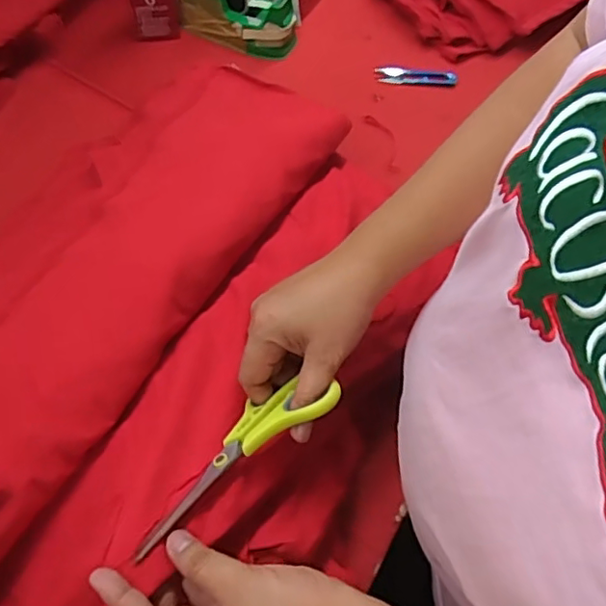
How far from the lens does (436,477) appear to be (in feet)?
1.159

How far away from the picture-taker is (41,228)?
0.542m

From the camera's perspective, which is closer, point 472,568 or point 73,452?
point 472,568

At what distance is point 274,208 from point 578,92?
0.327 metres

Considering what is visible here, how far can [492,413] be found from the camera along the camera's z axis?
0.939 feet

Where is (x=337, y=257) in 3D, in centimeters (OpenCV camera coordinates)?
(2.6, -3.5, 43.5)

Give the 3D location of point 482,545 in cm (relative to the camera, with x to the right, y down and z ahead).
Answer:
(8.7, 11.8, 29.6)

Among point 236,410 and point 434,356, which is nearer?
point 434,356

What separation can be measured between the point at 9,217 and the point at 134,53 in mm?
306

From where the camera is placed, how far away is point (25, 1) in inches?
26.29

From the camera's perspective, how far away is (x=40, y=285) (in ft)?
1.601

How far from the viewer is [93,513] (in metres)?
0.415

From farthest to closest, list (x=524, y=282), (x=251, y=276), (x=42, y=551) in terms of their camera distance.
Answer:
(x=251, y=276) → (x=42, y=551) → (x=524, y=282)

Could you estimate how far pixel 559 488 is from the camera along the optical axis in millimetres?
232

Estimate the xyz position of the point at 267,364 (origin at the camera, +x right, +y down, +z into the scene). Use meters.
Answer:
(-0.027, 0.045, 0.431)

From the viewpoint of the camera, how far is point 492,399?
11.33 inches

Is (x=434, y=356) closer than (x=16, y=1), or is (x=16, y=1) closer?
(x=434, y=356)

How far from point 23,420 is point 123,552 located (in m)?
0.119

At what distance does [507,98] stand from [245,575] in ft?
1.200

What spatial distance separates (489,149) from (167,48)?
1.706ft

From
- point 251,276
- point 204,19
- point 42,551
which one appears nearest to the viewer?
point 42,551

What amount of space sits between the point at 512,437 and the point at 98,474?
0.304 metres

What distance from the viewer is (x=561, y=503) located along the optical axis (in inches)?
9.06
